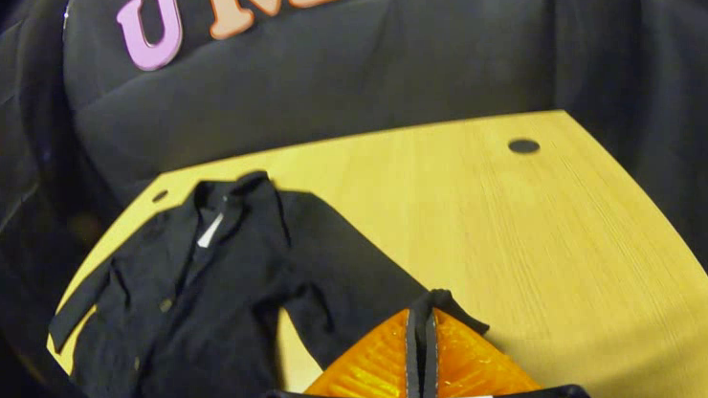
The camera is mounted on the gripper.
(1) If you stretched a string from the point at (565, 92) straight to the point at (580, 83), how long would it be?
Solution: 4.5 centimetres
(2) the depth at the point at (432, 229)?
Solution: 37.9 centimetres
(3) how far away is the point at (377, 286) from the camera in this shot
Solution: 31.9 centimetres
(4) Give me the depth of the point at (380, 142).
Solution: 63.8 centimetres
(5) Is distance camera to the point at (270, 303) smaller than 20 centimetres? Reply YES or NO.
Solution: NO
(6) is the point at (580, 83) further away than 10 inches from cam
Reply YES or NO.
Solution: YES
